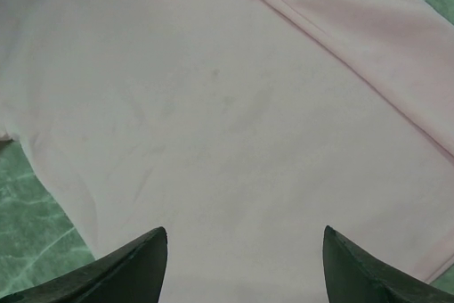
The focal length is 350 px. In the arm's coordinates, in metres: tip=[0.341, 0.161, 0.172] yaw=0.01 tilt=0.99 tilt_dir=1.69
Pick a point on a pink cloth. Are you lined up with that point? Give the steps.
Pink cloth: pixel (172, 106)
Spot straight below the gripper: (279, 234)
Error right in the picture ≈ -0.103 m
Error up in the picture ≈ 0.120 m
Picture right, in the arm's axes = (cos(yaw), sin(yaw)) = (cos(0.01), sin(0.01)) = (1.000, 0.010)
Picture up, in the arm's axes = (-sin(yaw), cos(yaw)) = (-0.010, 1.000)
Move = error right * picture right + error up * picture up = -0.103 * (1.000, 0.010) + 0.120 * (-0.010, 1.000) = (-0.104, 0.119) m
Target = tip + move = (0.341, 0.161) + (-0.104, 0.119) = (0.237, 0.280) m
Distance to move = sqrt((-0.104)^2 + 0.119^2) = 0.158 m
Lined up (within 0.02 m)? 0.158 >= 0.02, so no
